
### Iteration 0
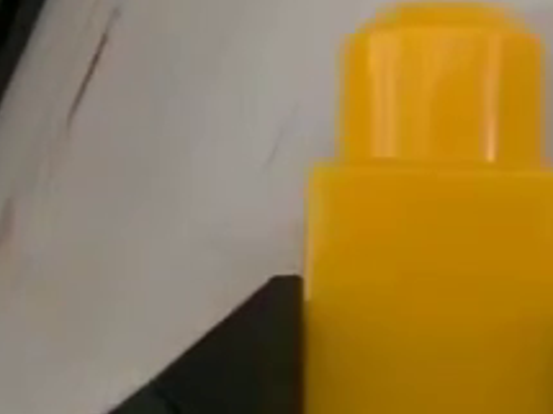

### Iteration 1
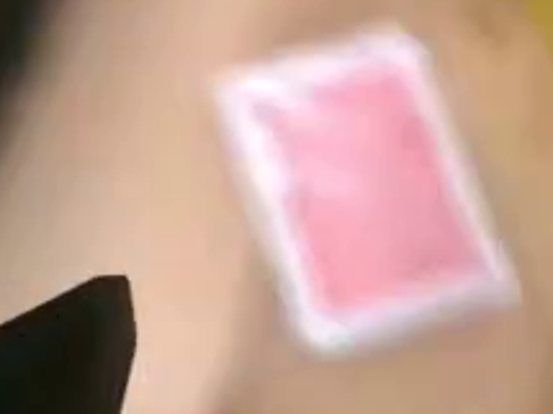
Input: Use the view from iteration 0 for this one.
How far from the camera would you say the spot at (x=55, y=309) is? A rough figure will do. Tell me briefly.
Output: Around 13 centimeters.

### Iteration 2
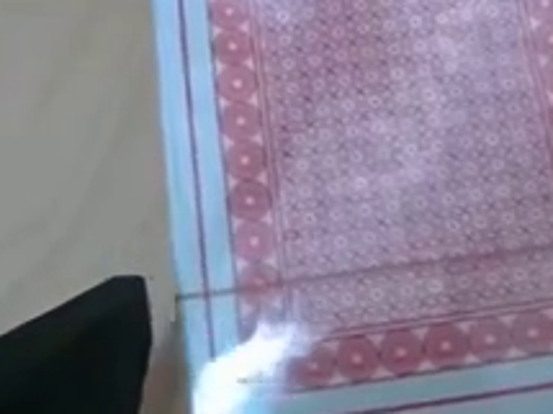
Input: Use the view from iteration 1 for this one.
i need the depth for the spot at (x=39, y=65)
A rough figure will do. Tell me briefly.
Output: The spot at (x=39, y=65) sits about 29 centimeters away.
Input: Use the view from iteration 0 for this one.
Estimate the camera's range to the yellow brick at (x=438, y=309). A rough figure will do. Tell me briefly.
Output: The yellow brick at (x=438, y=309) sits about 9 centimeters away.

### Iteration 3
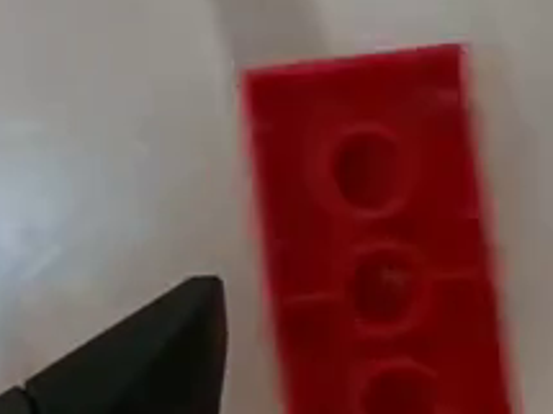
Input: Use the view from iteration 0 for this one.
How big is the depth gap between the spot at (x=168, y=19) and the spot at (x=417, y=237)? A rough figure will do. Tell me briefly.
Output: Estimated 4 centimeters.
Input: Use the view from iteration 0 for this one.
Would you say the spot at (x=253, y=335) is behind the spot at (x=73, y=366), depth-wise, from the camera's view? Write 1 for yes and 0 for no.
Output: 0
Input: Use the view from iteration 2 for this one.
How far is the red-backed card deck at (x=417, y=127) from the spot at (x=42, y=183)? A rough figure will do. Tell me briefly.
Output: Just about 6 centimeters.
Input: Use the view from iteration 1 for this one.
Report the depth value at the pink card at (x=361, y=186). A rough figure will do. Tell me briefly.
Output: Looks like 26 centimeters.
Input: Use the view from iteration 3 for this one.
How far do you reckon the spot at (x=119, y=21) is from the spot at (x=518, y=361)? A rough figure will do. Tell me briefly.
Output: Looks like 9 centimeters.
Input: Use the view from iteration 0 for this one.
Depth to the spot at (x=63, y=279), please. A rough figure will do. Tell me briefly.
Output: It's 13 centimeters away.
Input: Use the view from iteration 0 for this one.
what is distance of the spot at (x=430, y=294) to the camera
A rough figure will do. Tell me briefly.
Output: 9 centimeters.
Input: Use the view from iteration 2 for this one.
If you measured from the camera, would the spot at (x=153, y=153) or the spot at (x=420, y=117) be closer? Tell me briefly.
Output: The spot at (x=420, y=117) is closest.
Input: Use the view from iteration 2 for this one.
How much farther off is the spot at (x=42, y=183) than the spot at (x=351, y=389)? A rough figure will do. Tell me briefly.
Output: The spot at (x=42, y=183) is 3 centimeters farther back.
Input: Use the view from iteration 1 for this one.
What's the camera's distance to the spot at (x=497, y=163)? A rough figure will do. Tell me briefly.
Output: Estimated at 28 centimeters.
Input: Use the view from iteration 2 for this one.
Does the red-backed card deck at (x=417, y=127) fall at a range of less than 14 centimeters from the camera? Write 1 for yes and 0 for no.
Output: 1
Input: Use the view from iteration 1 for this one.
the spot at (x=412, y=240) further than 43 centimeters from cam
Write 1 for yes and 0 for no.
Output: 0
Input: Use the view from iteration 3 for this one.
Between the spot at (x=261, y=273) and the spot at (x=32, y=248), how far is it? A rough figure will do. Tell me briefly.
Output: About 4 centimeters.
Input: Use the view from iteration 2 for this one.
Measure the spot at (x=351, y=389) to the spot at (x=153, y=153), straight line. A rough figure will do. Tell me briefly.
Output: Roughly 5 centimeters in a straight line.
